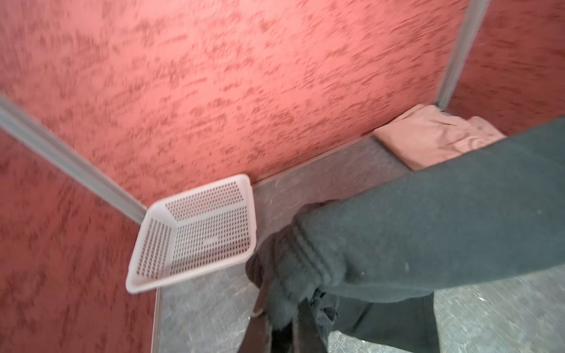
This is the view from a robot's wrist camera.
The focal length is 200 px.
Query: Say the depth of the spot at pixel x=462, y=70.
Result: 71.4 cm.
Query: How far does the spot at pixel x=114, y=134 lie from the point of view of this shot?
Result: That's 50.7 cm.
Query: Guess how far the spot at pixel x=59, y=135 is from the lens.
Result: 47.0 cm or so.
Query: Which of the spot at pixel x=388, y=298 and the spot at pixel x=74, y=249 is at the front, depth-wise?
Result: Closer: the spot at pixel x=388, y=298
